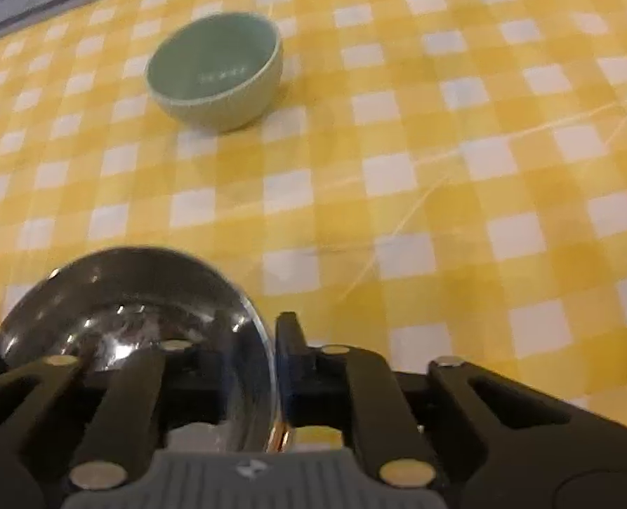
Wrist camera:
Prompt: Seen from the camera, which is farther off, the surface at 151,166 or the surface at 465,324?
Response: I think the surface at 151,166.

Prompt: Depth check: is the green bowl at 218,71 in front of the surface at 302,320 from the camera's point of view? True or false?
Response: false

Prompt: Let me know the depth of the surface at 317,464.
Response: 2.4 inches.

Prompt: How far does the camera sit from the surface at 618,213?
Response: Close to 11.3 inches.

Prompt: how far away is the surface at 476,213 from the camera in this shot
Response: It's roughly 12.1 inches from the lens.

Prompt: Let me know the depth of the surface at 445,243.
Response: The depth is 11.9 inches.

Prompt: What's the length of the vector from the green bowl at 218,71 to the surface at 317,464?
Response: Just about 14.5 inches.

